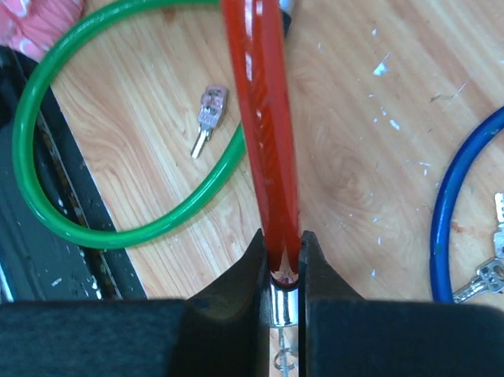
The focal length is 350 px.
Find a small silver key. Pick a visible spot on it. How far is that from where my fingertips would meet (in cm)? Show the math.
Where the fingertips would meet: pixel (290, 239), depth ≈ 14.9 cm
Small silver key: pixel (493, 280), depth ≈ 21.4 cm
Ahead = object depth - fingertip depth = 21.4 - 14.9 = 6.5 cm
Right of the fingertips ≈ 12.2 cm
Down from the fingertips ≈ 3.4 cm
Straight-line distance = √(ahead² + right² + down²) = √(6.5² + 12.2² + 3.4²) = 14.2 cm
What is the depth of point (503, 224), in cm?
21.7
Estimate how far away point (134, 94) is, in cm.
27.2
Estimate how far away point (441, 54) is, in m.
0.240
